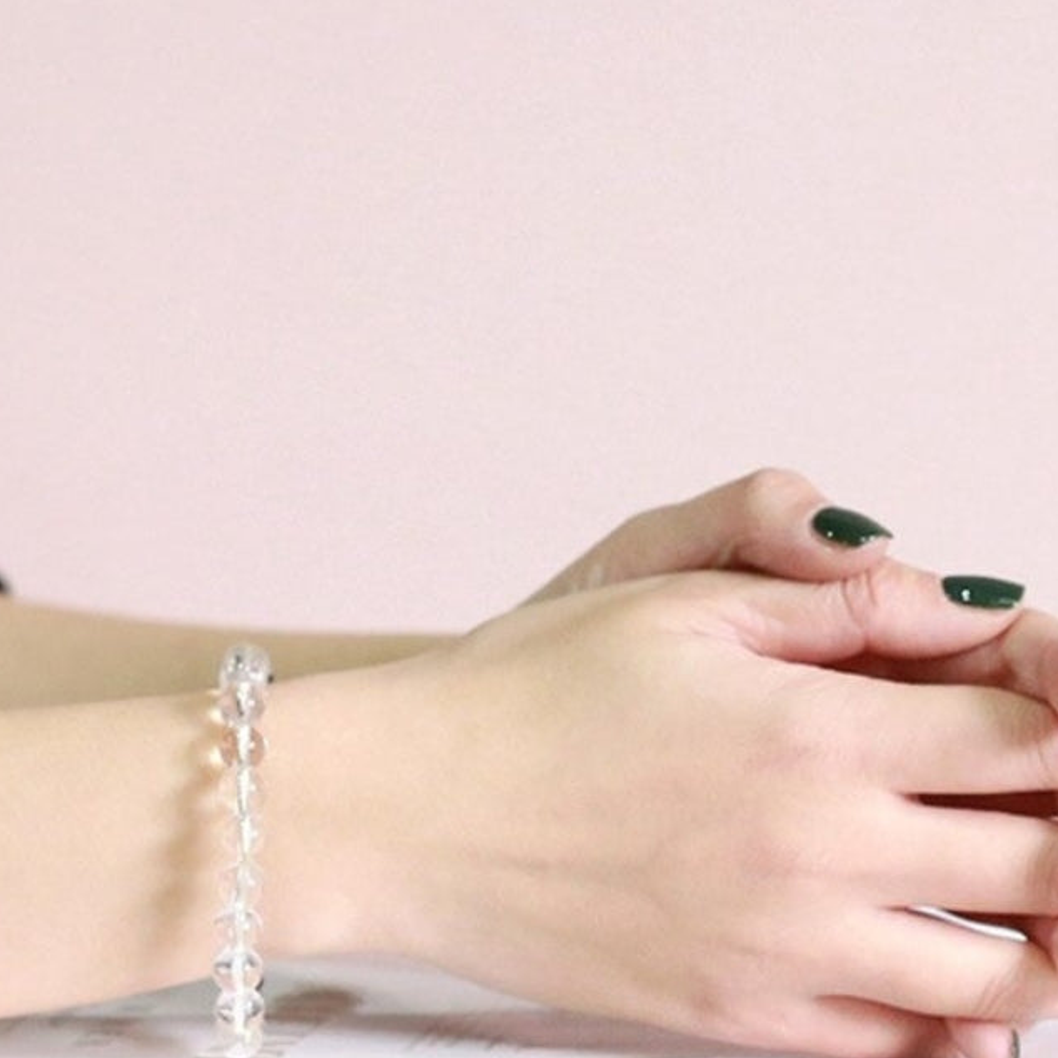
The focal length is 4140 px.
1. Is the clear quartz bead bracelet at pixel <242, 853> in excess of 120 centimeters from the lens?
No.
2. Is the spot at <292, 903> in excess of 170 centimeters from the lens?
No.
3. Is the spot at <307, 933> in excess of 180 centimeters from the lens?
No.
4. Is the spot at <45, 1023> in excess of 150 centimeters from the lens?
No.
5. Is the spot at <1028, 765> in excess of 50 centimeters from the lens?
Yes.
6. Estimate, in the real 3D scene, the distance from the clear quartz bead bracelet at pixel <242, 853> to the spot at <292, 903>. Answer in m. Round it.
The distance is about 0.02 meters.
